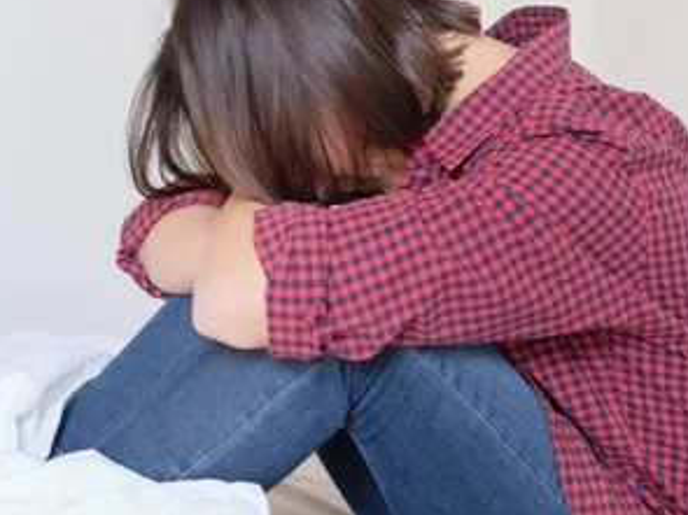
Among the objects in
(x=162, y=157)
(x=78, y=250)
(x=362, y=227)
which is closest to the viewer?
(x=362, y=227)

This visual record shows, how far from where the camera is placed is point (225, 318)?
1331mm

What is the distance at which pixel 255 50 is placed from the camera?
135 cm

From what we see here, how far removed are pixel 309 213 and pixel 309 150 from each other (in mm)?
80

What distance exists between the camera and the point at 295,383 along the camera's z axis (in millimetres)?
1366

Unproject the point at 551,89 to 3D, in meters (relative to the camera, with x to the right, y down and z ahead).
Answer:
(0.16, -0.13, 1.41)

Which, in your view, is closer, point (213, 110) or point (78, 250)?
point (213, 110)

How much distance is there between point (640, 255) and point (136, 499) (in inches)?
16.8

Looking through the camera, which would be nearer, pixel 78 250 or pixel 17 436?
pixel 17 436

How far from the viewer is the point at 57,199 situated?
12.0 ft

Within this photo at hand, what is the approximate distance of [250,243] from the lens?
1351 mm

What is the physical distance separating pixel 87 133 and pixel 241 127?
92.2 inches

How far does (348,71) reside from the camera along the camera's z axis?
135cm

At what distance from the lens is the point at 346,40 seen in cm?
135

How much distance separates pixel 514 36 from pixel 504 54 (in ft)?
0.46

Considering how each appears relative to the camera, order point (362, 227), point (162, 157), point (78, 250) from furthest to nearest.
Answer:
point (78, 250) → point (162, 157) → point (362, 227)

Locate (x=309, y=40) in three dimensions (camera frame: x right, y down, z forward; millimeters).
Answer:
(-26, -161, 1347)

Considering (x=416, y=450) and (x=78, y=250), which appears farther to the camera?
(x=78, y=250)

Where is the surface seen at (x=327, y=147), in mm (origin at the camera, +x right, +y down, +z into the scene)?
(-13, -84, 1384)

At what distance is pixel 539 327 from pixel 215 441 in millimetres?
268

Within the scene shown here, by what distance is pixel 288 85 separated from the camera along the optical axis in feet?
4.42

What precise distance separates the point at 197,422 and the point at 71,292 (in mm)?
2346

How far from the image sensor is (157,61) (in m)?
1.46
